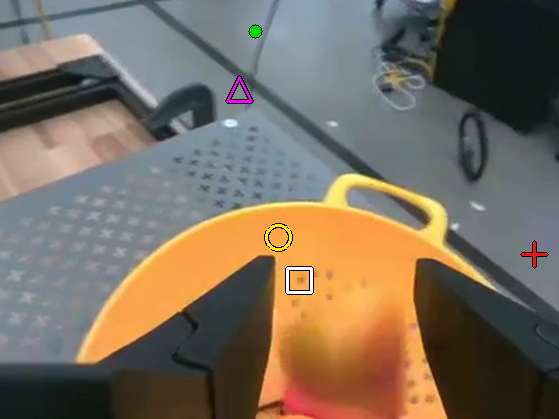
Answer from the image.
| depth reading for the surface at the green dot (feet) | 8.9 |
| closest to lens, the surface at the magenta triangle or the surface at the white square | surface at the white square |
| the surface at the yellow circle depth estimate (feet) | 0.7 |
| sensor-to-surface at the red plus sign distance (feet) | 5.5 |
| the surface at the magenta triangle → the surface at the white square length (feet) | 7.1 |
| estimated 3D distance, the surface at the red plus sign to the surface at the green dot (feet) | 6.4 |
